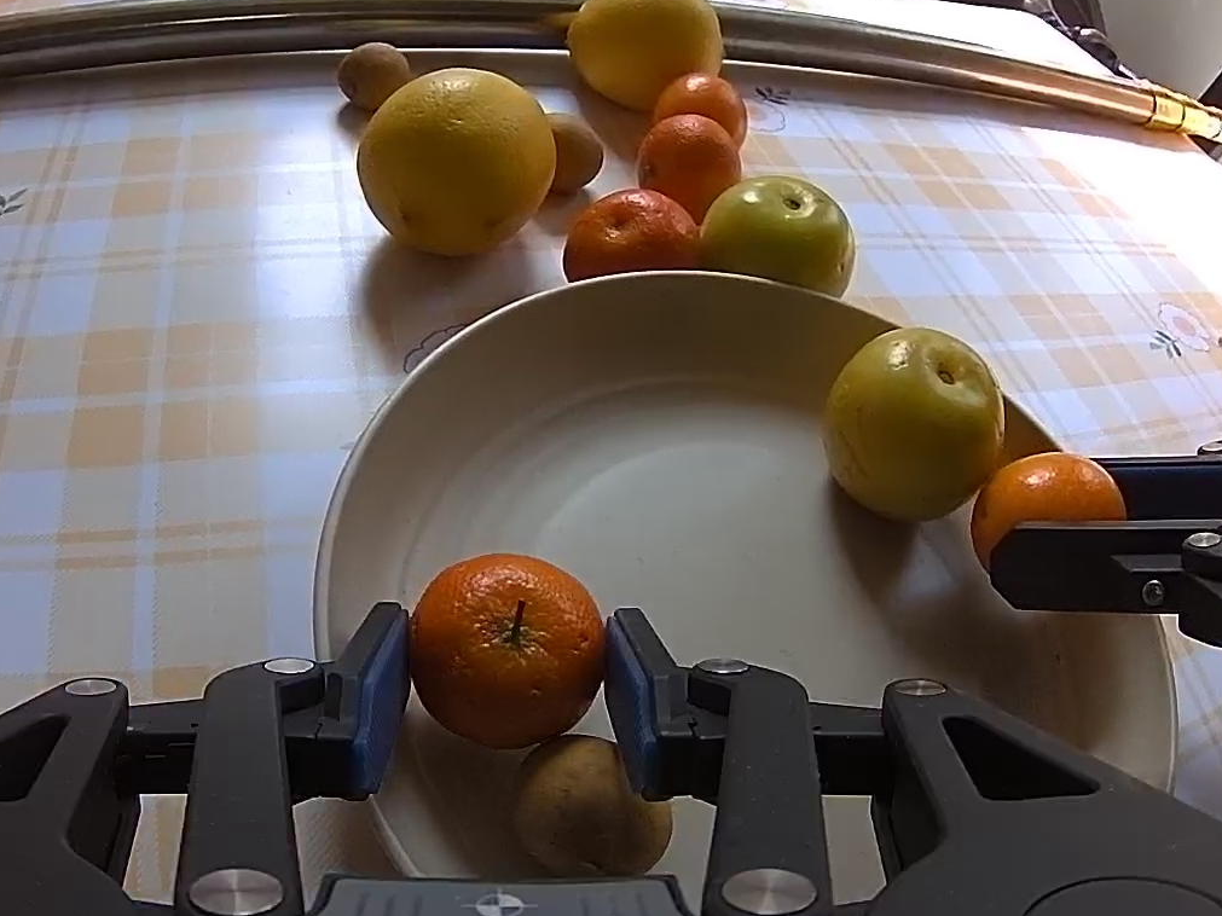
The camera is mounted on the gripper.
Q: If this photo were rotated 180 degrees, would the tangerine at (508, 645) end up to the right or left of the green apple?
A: right
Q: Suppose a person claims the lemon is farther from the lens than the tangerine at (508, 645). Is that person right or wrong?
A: right
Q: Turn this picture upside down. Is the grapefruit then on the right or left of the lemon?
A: right
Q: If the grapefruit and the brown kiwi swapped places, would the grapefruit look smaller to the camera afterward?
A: no
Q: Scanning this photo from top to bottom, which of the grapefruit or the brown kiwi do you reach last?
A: the brown kiwi
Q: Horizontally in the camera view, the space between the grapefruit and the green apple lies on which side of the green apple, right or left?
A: left
